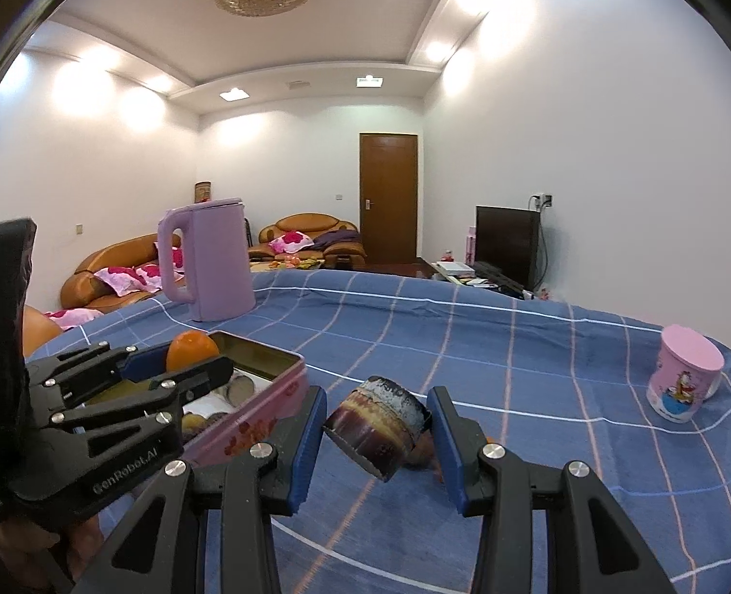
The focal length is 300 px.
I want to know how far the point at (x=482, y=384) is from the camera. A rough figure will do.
Approximately 30 centimetres
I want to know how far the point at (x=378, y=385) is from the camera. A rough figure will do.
Approximately 11 centimetres
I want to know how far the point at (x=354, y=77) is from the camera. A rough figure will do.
Approximately 321 centimetres
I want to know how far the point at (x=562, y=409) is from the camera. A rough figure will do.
Approximately 23 centimetres
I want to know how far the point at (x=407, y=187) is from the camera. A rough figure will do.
Approximately 430 centimetres
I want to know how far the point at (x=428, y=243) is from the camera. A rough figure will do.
Approximately 413 centimetres
